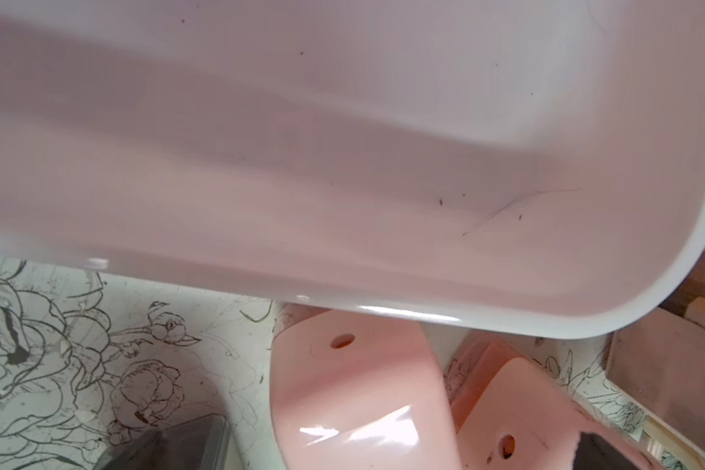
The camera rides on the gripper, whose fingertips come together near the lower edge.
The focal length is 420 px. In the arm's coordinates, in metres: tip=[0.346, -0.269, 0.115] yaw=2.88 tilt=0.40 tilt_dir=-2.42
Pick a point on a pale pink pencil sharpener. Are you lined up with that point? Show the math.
Pale pink pencil sharpener: at (359, 399)
Going straight down, the gripper lands at: (354, 392)
Gap right in the image ≈ 0.001 m
Gap up in the image ≈ -0.002 m
Image right, in the arm's axes = (cos(yaw), sin(yaw)) = (cos(2.88), sin(2.88)) = (-0.966, 0.259)
Image up, in the arm's axes = (-sin(yaw), cos(yaw)) = (-0.259, -0.966)
Move = gap right * image right + gap up * image up = 0.001 * (-0.966, 0.259) + (-0.002) * (-0.259, -0.966) = (0.000, 0.002) m
New position = tip + move = (0.346, -0.269) + (0.000, 0.002) = (0.346, -0.267) m
Distance to move = sqrt(0.000^2 + 0.002^2) = 0.002 m
Lined up (within 0.02 m)? 0.002 < 0.02, so yes
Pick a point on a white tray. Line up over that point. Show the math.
White tray: at (371, 83)
Going straight down, the gripper lands at: (354, 392)
Gap right in the image ≈ 0.021 m
Gap up in the image ≈ 0.093 m
Image right, in the arm's axes = (cos(yaw), sin(yaw)) = (cos(2.88), sin(2.88)) = (-0.966, 0.259)
Image up, in the arm's axes = (-sin(yaw), cos(yaw)) = (-0.259, -0.966)
Move = gap right * image right + gap up * image up = 0.021 * (-0.966, 0.259) + 0.093 * (-0.259, -0.966) = (-0.044, -0.084) m
New position = tip + move = (0.346, -0.269) + (-0.044, -0.084) = (0.302, -0.353) m
Distance to move = sqrt((-0.044)^2 + (-0.084)^2) = 0.095 m
Lined up before moving (within 0.02 m)? 0.095 >= 0.02, so no
